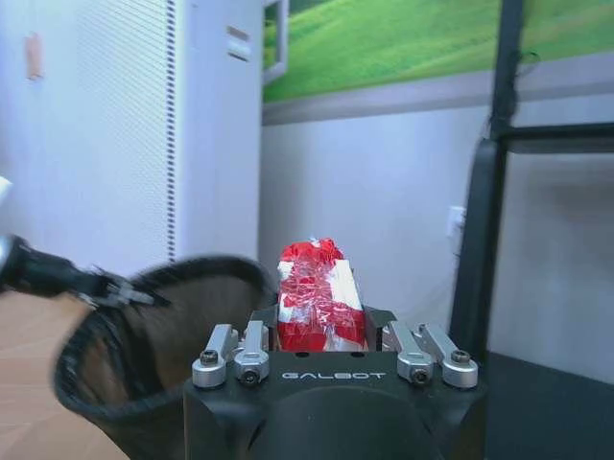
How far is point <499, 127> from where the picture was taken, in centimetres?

78.3 centimetres

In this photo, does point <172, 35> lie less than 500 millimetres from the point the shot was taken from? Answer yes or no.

no

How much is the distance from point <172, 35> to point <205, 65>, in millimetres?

95 millimetres

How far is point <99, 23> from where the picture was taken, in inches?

41.9 inches

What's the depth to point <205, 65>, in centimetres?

91.4 centimetres

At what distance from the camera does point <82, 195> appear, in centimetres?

130.9 centimetres

